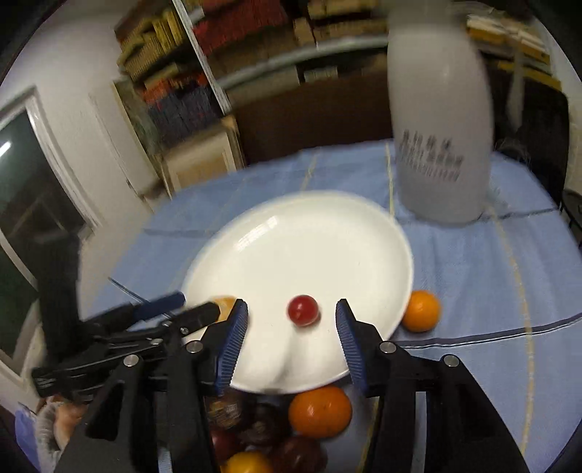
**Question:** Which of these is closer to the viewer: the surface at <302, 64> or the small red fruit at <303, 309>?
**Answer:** the small red fruit at <303, 309>

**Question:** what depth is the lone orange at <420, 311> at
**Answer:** 15.8 cm

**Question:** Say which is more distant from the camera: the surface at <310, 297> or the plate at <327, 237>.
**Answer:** the plate at <327, 237>

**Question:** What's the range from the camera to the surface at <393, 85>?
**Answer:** 18.1 cm

